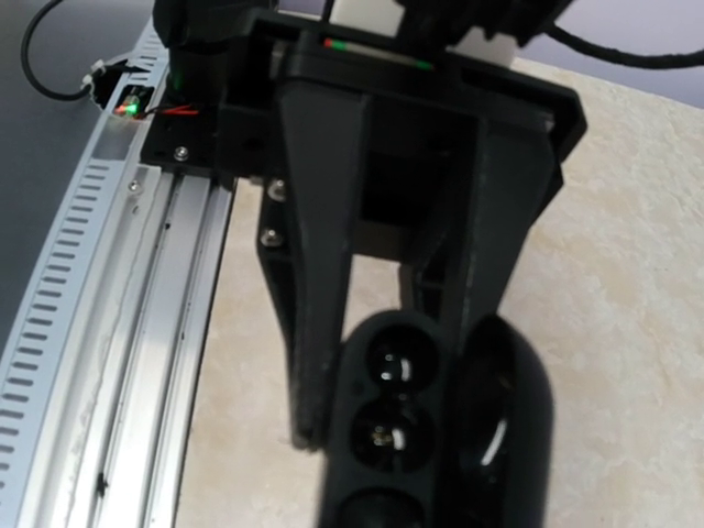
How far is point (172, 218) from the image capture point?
1.359ft

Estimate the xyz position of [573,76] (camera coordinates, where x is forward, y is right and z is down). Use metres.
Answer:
(0.643, 0.279, -0.231)

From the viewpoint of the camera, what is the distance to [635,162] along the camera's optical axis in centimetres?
56.8

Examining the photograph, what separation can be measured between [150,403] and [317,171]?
265mm

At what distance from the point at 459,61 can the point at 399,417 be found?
94 mm

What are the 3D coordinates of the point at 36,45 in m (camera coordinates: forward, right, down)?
(0.500, -0.312, -0.220)

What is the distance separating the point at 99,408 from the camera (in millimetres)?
323

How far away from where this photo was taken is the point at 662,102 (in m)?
0.659

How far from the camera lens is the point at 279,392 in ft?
1.159

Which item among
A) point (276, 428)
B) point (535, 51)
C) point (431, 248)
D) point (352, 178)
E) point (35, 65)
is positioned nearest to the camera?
point (352, 178)

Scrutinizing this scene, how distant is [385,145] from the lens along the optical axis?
141 mm

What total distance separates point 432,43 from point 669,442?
0.383 meters

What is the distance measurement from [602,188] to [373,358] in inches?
19.61

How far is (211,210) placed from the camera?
0.425 meters

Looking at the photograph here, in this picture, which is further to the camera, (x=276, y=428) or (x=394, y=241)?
(x=276, y=428)

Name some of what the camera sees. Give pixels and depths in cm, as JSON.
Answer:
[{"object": "case", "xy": [391, 402], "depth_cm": 10.6}]

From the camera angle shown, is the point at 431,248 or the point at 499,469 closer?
the point at 499,469

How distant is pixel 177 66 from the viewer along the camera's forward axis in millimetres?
431
